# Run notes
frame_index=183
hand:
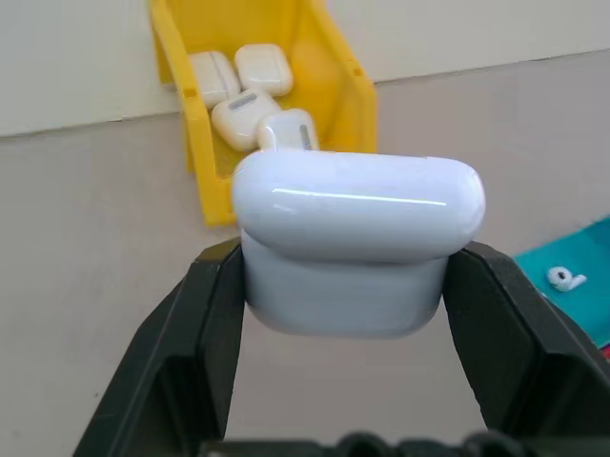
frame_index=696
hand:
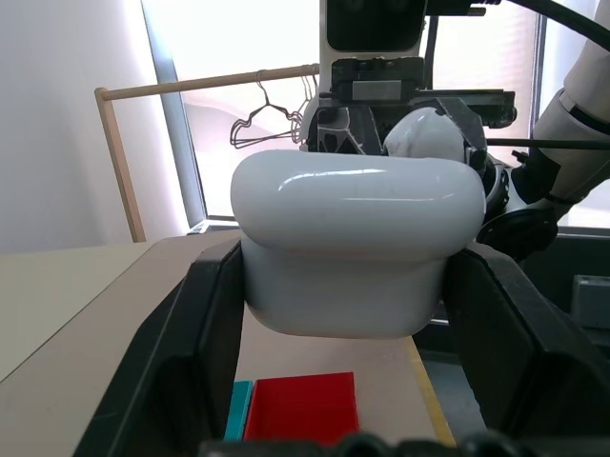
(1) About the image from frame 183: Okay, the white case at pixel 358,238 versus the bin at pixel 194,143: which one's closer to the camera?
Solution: the white case
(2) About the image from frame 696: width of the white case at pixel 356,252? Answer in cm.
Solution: 5 cm
